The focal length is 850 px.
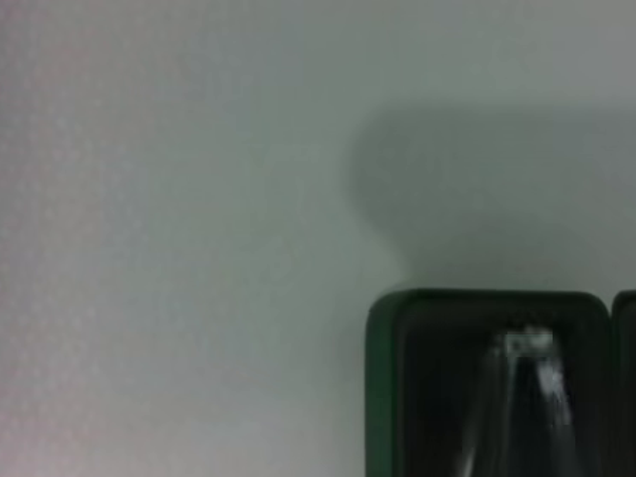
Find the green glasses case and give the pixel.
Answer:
[584,435]

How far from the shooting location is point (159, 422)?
0.647 feet

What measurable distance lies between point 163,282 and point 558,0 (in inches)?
5.23

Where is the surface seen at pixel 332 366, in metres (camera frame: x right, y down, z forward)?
(0.004, 0.031, 0.208)

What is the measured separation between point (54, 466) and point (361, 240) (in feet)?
0.284

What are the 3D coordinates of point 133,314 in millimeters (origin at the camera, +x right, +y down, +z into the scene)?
(-42, 17, 199)

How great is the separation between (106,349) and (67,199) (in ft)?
0.114

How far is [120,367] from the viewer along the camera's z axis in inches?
7.75

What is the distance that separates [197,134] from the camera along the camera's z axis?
0.207 m

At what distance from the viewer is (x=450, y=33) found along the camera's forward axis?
0.744 feet

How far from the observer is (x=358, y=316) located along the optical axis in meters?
0.211

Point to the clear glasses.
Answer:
(553, 397)

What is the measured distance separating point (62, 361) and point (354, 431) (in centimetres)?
6.9

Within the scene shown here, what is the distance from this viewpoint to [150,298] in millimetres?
200

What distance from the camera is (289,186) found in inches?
8.32

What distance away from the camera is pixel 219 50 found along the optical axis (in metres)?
0.211
